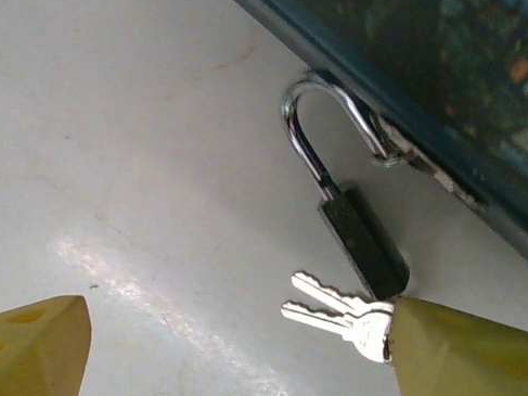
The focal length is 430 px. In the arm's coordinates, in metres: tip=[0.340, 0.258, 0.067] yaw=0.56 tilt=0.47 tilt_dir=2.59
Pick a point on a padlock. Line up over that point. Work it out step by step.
Padlock: at (363, 242)
Where the gripper would land: (272, 260)
Error right in the image ≈ 0.029 m
Error up in the image ≈ 0.012 m
Image right, in the arm's axes = (cos(yaw), sin(yaw)) = (cos(0.56), sin(0.56)) = (0.847, 0.531)
Image up, in the arm's axes = (-sin(yaw), cos(yaw)) = (-0.531, 0.847)
Move = error right * image right + error up * image up = 0.029 * (0.847, 0.531) + 0.012 * (-0.531, 0.847) = (0.018, 0.026) m
Target = tip + move = (0.340, 0.258) + (0.018, 0.026) = (0.358, 0.284) m
Distance to move = sqrt(0.018^2 + 0.026^2) = 0.032 m
Lined up already (within 0.02 m)? 0.032 >= 0.02, so no
